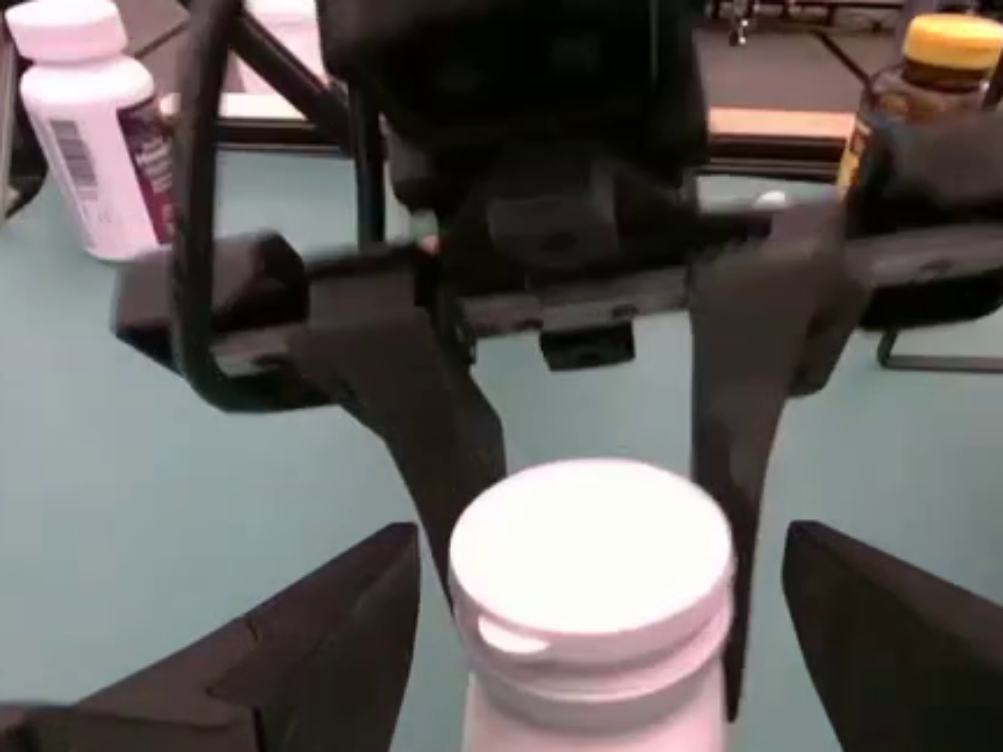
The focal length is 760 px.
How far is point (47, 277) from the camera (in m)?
0.423
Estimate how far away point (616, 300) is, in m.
0.153
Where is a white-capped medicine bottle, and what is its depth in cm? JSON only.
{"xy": [595, 537], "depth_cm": 9.8}
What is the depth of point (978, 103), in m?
0.371
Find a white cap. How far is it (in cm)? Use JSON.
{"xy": [47, 38], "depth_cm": 37.0}
